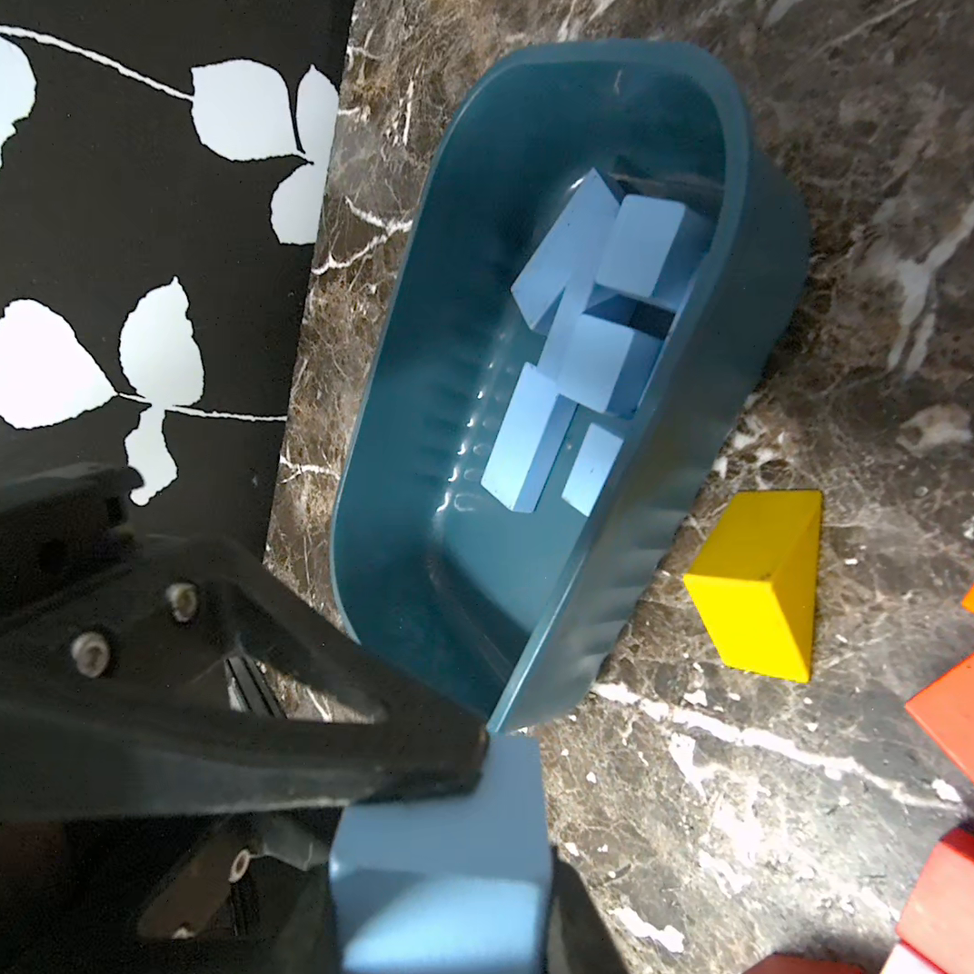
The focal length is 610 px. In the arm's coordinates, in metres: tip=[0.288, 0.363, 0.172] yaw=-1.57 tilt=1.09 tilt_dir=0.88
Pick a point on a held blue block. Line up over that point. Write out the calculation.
Held blue block: at (438, 899)
Where the gripper would land: (867, 766)
Offset right in the image ≈ 0.012 m, ignoring height (the point only appears left of the landing spot because of the viewpoint)
Offset up in the image ≈ 0.004 m
Image right, in the arm's axes = (cos(yaw), sin(yaw)) = (cos(-1.57), sin(-1.57)) = (0.001, -1.000)
Image up, in the arm's axes = (-sin(yaw), cos(yaw)) = (1.000, 0.001)
Move = offset right × image right + offset up × image up = 0.012 × (0.001, -1.000) + 0.004 × (1.000, 0.001) = (0.004, -0.012) m
Target = tip + move = (0.288, 0.363) + (0.004, -0.012) = (0.292, 0.351) m
Distance to move = √(0.004² + (-0.012)²) = 0.013 m
Already lined up (within 0.02 m)? 0.013 < 0.02, so yes
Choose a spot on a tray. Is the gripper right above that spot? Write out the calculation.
Tray: at (633, 563)
Where the gripper would land: (867, 766)
Offset right in the image ≈ -0.057 m
Offset up in the image ≈ 0.058 m
Image right, in the arm's axes = (cos(yaw), sin(yaw)) = (cos(-1.57), sin(-1.57)) = (0.001, -1.000)
Image up, in the arm's axes = (-sin(yaw), cos(yaw)) = (1.000, 0.001)
Move = offset right × image right + offset up × image up = -0.057 × (0.001, -1.000) + 0.058 × (1.000, 0.001) = (0.058, 0.057) m
Target = tip + move = (0.288, 0.363) + (0.058, 0.057) = (0.346, 0.420) m
Distance to move = √(0.058² + 0.057²) = 0.081 m
Lined up (within 0.02 m)? 0.081 ≥ 0.02, so no
